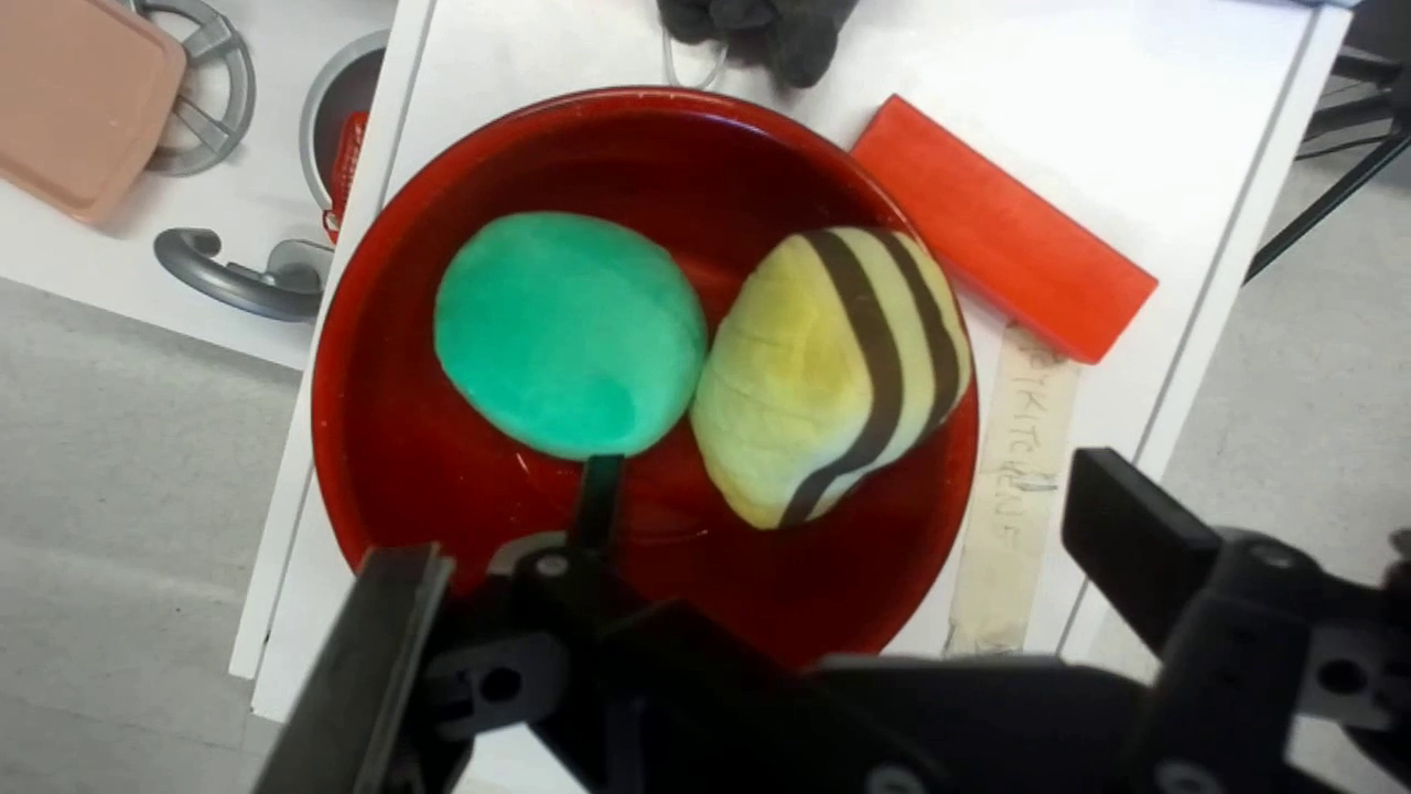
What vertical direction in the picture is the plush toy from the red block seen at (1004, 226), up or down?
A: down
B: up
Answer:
A
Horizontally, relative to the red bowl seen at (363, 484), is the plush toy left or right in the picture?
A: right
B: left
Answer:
A
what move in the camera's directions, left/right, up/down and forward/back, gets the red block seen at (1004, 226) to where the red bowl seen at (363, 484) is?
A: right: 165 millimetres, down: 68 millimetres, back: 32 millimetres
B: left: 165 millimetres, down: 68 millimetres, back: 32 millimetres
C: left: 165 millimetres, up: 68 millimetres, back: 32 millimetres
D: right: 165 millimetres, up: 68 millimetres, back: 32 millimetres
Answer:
B
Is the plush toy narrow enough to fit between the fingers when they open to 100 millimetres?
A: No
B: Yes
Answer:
B
